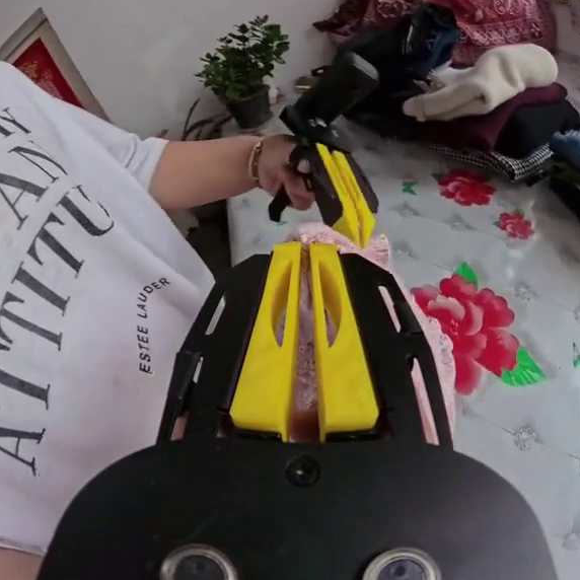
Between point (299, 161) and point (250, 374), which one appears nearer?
point (250, 374)

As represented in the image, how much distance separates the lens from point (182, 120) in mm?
1306

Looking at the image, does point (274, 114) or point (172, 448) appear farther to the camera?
point (274, 114)

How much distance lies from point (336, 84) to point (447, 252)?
1.214ft

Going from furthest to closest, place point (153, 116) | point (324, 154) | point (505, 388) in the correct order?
point (153, 116)
point (505, 388)
point (324, 154)

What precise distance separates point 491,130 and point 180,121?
1.47 metres

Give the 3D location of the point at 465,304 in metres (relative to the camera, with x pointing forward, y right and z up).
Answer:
(0.410, 0.282, -0.031)

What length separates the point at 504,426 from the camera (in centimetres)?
29.2

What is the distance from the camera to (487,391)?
327 mm

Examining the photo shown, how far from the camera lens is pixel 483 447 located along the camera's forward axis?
0.29 m

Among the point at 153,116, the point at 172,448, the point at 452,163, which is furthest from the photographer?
the point at 153,116

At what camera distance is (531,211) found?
1.470 feet

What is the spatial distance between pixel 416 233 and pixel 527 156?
344mm

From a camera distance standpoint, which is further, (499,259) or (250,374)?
(499,259)

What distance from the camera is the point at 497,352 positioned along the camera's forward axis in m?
0.35

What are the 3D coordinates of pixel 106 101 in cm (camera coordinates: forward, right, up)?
(109.4, -97.5, 95.0)

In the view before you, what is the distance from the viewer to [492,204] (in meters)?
0.49

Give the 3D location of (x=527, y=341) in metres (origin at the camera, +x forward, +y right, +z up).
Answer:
(0.337, 0.351, -0.088)

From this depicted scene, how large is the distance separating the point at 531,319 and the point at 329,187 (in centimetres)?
38.7

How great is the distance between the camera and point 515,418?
291 mm

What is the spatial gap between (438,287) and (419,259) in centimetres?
7.1

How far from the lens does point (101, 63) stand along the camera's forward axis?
3.062 feet

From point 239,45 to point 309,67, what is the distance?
51.3 centimetres
